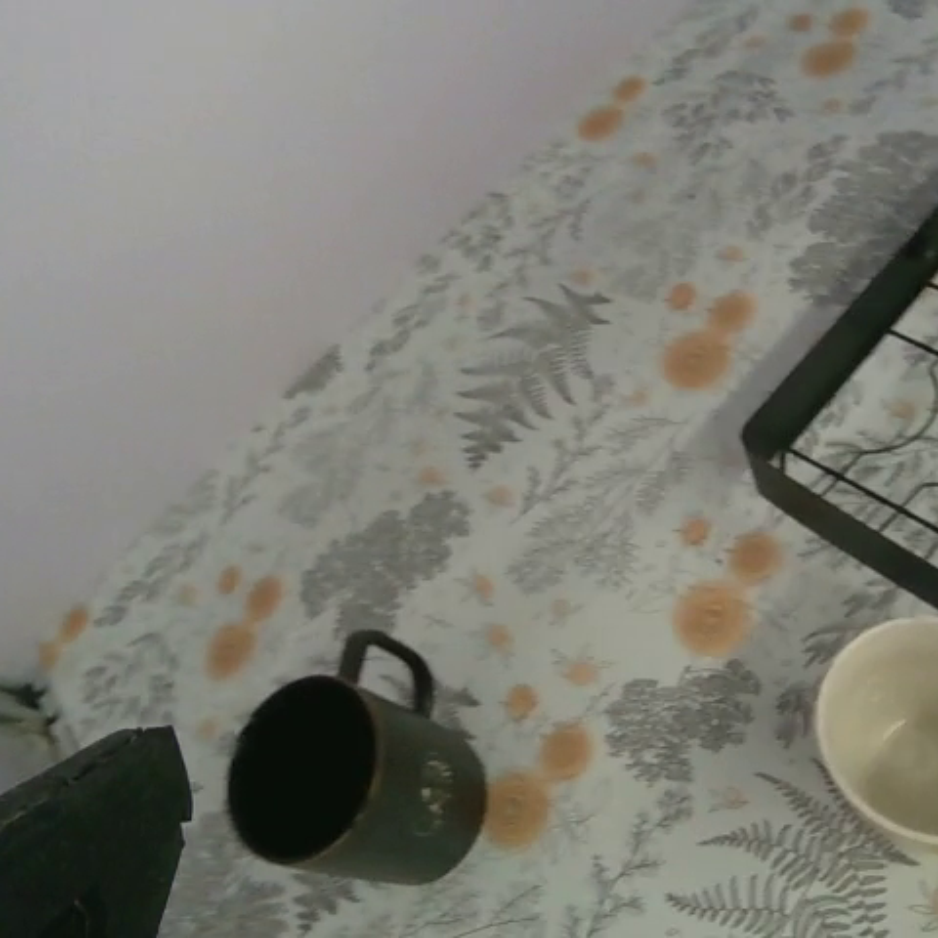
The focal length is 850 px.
On a slide of this picture viewed from its printed side, which way from the cream-white mug at pixel (x=925, y=682) is the black mug at pixel (x=303, y=802), right or left?
left

After a horizontal flip of the picture, would the cream-white mug at pixel (x=925, y=682) sit further to the left or right than the black mug at pixel (x=303, y=802)?
left

